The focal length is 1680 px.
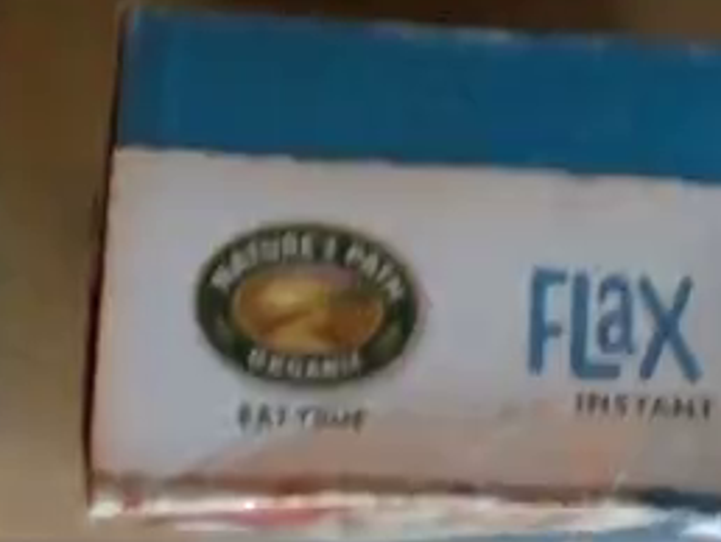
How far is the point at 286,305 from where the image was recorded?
0.217 meters

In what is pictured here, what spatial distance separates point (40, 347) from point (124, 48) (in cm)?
20.2

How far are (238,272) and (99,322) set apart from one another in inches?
0.74

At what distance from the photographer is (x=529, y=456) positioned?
217 mm

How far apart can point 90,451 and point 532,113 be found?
0.072 m

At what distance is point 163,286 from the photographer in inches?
8.48

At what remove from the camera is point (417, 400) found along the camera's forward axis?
0.217 meters

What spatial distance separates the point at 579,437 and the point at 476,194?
0.034 m

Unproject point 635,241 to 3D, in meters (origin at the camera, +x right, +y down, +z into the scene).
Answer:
(0.036, -0.004, 0.221)

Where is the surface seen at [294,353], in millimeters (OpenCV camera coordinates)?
(-8, 11, 217)

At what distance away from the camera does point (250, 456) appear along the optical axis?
0.701 feet

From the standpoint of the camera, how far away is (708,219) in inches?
8.72

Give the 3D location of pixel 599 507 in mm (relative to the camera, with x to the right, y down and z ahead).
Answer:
(30, 30, 215)

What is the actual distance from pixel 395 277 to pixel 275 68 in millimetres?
32

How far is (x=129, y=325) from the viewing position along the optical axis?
21.4 centimetres

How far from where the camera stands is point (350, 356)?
21.7 centimetres

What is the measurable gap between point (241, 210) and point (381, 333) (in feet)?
0.079

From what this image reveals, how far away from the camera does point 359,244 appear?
0.219 meters
